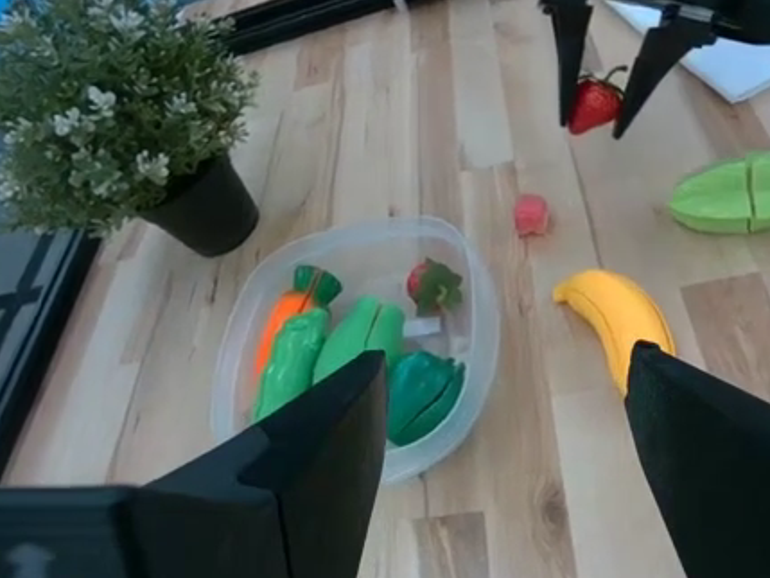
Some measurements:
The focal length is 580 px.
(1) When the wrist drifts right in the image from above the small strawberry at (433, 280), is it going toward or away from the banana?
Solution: toward
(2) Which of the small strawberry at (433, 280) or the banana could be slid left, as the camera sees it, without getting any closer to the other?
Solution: the small strawberry
